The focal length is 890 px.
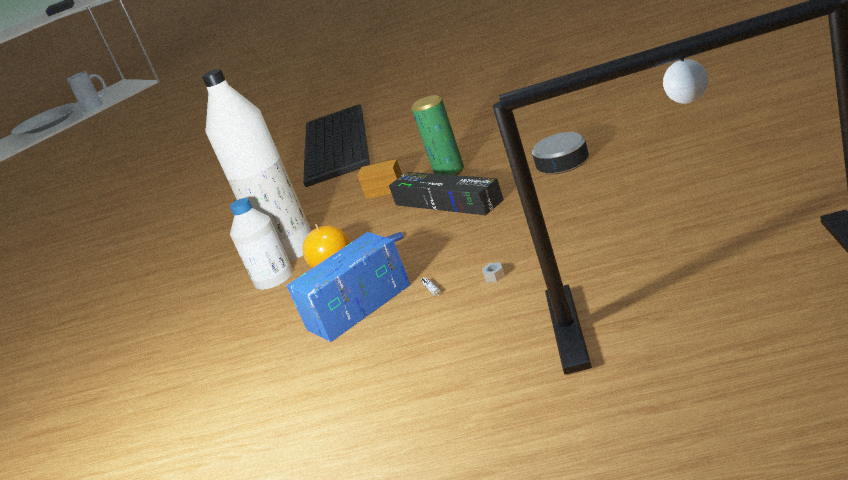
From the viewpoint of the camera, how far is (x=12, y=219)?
210.3 centimetres

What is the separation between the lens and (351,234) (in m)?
1.421

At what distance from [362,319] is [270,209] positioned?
289mm

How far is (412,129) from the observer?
1.763 m

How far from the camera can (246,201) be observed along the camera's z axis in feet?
4.298

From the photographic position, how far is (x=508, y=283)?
113.8cm

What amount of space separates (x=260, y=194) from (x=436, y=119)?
12.27 inches

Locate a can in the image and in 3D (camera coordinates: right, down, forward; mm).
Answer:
[437,135], at (22, -172, 1454)

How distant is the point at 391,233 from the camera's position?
1.378 m

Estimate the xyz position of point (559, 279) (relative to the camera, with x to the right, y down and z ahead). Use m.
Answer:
(0.148, 0.043, 0.970)

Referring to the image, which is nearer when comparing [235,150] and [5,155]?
[235,150]

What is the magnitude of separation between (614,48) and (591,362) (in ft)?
3.364

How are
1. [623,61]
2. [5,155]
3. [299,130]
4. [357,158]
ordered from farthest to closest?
[5,155] → [299,130] → [357,158] → [623,61]

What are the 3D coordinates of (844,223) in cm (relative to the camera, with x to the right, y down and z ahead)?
(47.4, -1.9, 99.8)

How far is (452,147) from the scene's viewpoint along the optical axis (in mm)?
1472

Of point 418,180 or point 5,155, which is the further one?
point 5,155

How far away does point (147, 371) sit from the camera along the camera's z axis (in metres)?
1.239

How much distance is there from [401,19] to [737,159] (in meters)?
1.589
